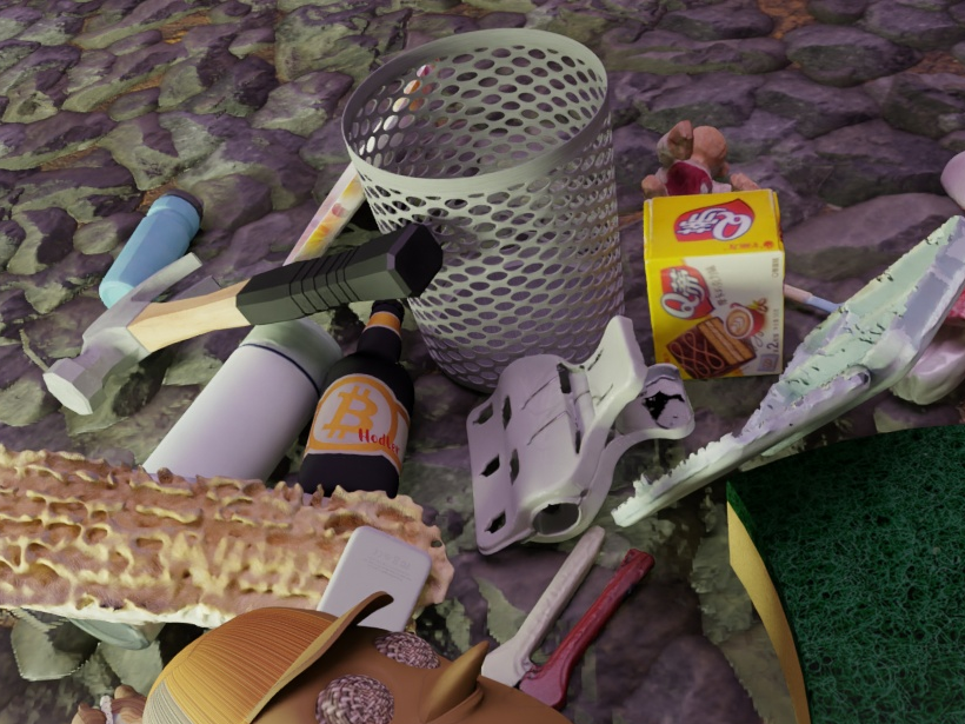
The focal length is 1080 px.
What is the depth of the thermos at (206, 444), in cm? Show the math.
Edges: (313, 322), (89, 634)
Real size across the view ≈ 23.8 cm
Apparent size = √((313 − 89)² + (634 − 322)²) = 384 px
Distance = focal length × real size / apparent size = 1080 × 23.8 / 384 = 66.9 cm
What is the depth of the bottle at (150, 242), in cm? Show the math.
Edges: (183, 193), (105, 307)
Real size across the view ≈ 10.9 cm
Apparent size = √((183 − 105)² + (307 − 193)²) = 138 px
Distance = focal length × real size / apparent size = 1080 × 10.9 / 138 = 85.3 cm
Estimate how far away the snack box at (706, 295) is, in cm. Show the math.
Edges: (714, 192), (714, 377)
Real size across the view ≈ 11.7 cm
Apparent size = 377 − 192 = 185 px
Distance = focal length × real size / apparent size = 1080 × 11.7 / 185 = 68.3 cm
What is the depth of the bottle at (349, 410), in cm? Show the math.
Edges: (385, 301), (346, 491)
Real size across the view ≈ 12.4 cm
Apparent size = √((385 − 346)² + (491 − 301)²) = 194 px
Distance = focal length × real size / apparent size = 1080 × 12.4 / 194 = 69.0 cm
